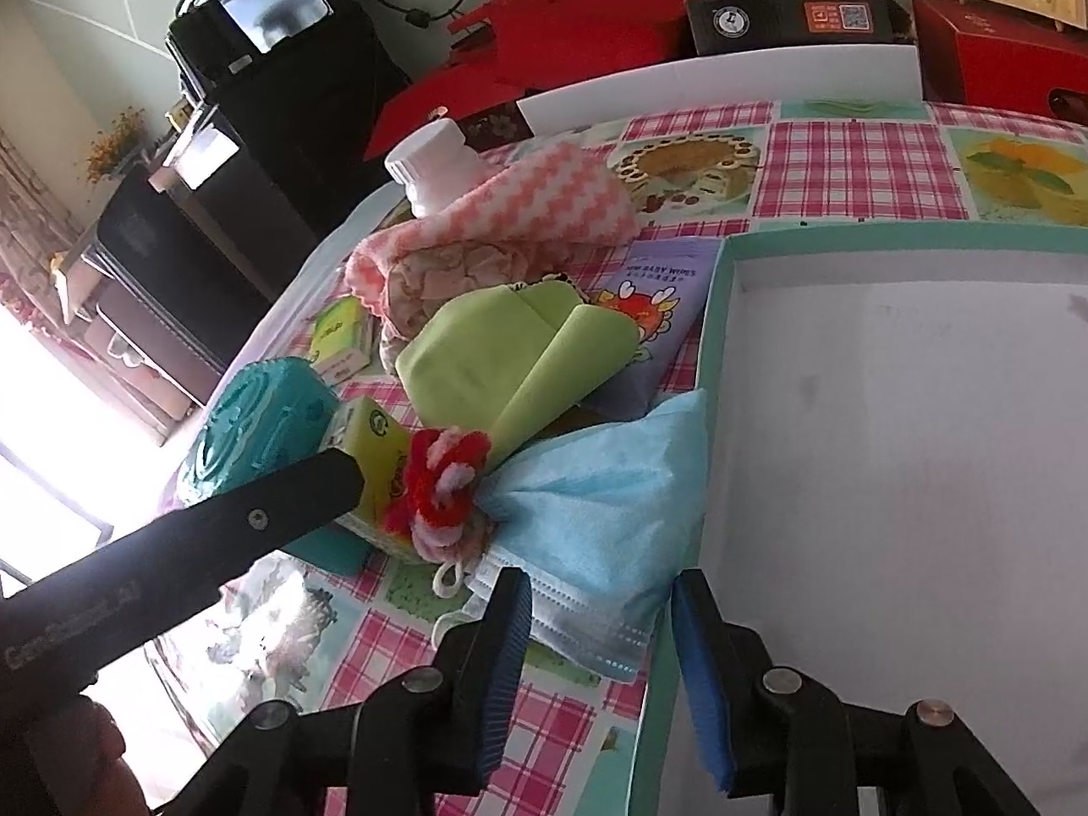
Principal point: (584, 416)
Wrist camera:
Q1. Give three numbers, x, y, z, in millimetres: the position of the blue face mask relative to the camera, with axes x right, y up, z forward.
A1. (1, -16, 128)

